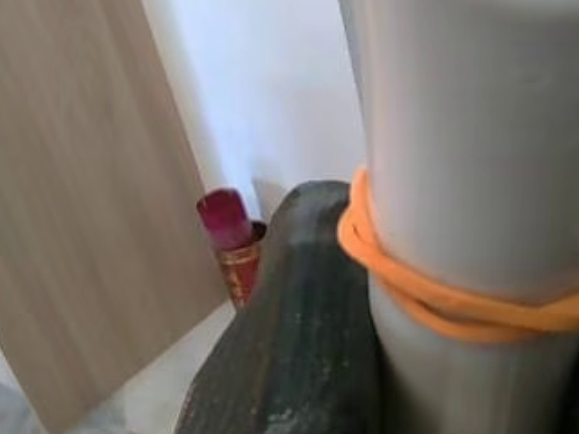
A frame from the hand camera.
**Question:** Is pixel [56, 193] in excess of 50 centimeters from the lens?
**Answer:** yes

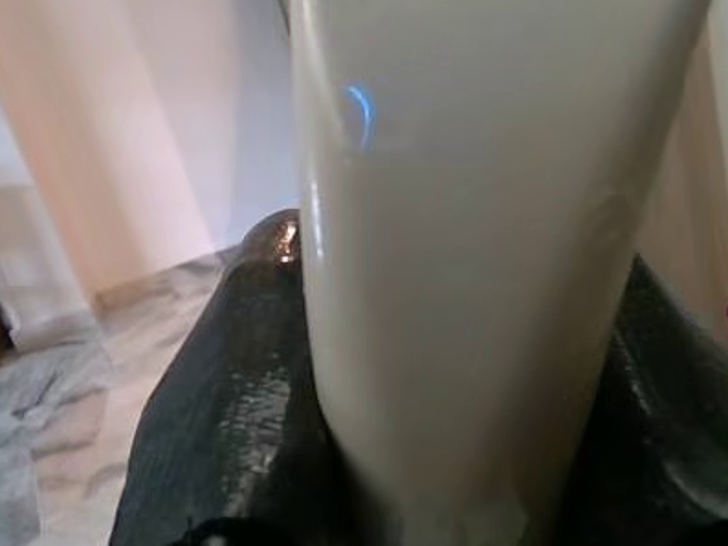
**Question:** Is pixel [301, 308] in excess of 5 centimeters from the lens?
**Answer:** yes

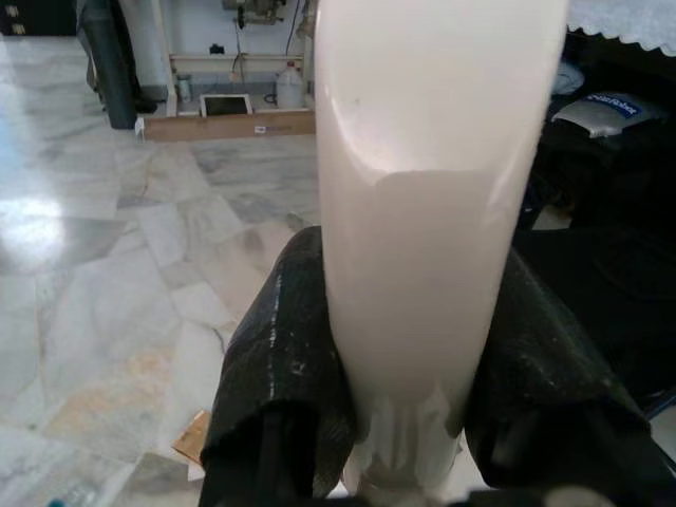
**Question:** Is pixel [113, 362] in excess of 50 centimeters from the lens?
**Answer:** yes

